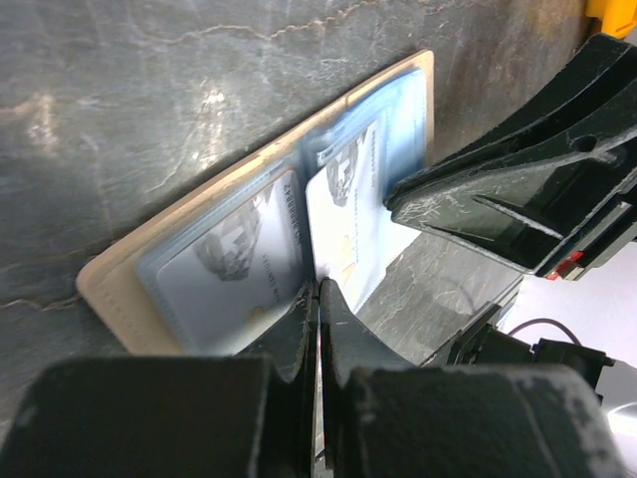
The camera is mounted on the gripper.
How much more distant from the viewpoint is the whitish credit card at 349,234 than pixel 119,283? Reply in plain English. The camera's distance to the whitish credit card at 349,234 is greater than its distance to pixel 119,283 by 6.7 centimeters.
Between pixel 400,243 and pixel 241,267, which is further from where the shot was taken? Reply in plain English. Of pixel 241,267 and pixel 400,243, the camera is farther from pixel 400,243.
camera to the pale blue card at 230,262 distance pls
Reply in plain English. In this image, the depth of the pale blue card at 230,262 is roughly 11.5 centimeters.
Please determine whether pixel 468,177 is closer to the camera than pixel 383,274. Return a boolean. true
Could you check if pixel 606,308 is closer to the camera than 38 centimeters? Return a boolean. false
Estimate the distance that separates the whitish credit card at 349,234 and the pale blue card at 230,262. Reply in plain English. The 3D distance between the whitish credit card at 349,234 and the pale blue card at 230,262 comes to 5.9 centimeters.
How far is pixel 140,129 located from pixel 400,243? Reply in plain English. Measured point to point, pixel 140,129 and pixel 400,243 are 15.5 centimeters apart.
